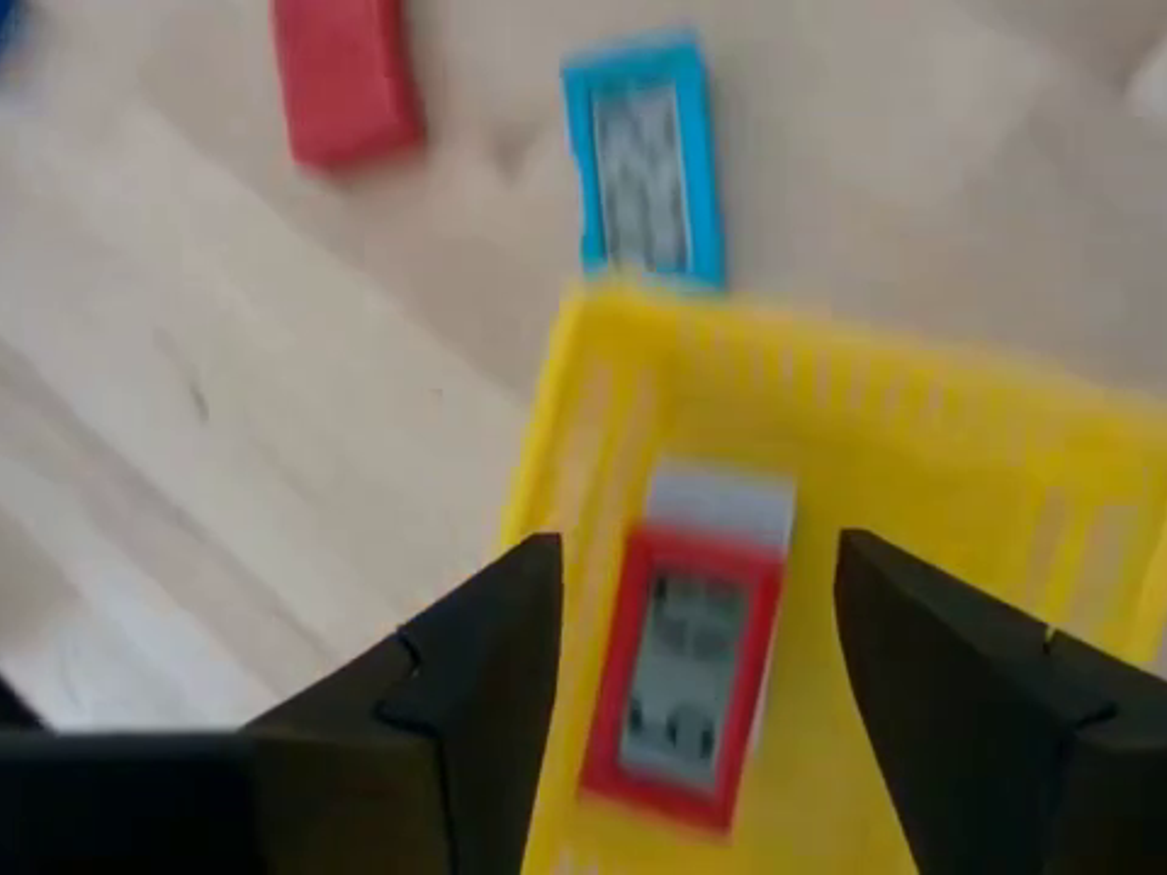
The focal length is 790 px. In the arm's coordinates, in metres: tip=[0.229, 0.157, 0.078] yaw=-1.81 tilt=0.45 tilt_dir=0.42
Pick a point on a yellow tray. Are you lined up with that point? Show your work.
Yellow tray: at (888, 433)
Going straight down, the gripper lands at: (773, 512)
Error right in the image ≈ 0.026 m
Error up in the image ≈ 0.018 m
Image right, in the arm's axes = (cos(yaw), sin(yaw)) = (cos(-1.81), sin(-1.81)) = (-0.237, -0.972)
Image up, in the arm's axes = (-sin(yaw), cos(yaw)) = (0.972, -0.237)
Move = error right × image right + error up × image up = 0.026 × (-0.237, -0.972) + 0.018 × (0.972, -0.237) = (0.011, -0.030) m
New position = tip + move = (0.229, 0.157) + (0.011, -0.030) = (0.240, 0.127) m
Length of the move = √(0.011² + (-0.030)²) = 0.032 m
Lined up (within 0.02 m)? 0.032 ≥ 0.02, so no
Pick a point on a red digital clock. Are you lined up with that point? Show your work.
Red digital clock: at (698, 586)
Going straight down, the gripper lands at: (773, 512)
Error right in the image ≈ -0.014 m
Error up in the image ≈ -0.016 m
Image right, in the arm's axes = (cos(yaw), sin(yaw)) = (cos(-1.81), sin(-1.81)) = (-0.237, -0.972)
Image up, in the arm's axes = (-sin(yaw), cos(yaw)) = (0.972, -0.237)
Move = error right × image right + error up × image up = -0.014 × (-0.237, -0.972) + (-0.016) × (0.972, -0.237) = (-0.012, 0.017) m
New position = tip + move = (0.229, 0.157) + (-0.012, 0.017) = (0.217, 0.174) m
Length of the move = √((-0.012)² + 0.017²) = 0.021 m
Lined up (within 0.02 m)? 0.021 ≥ 0.02, so no
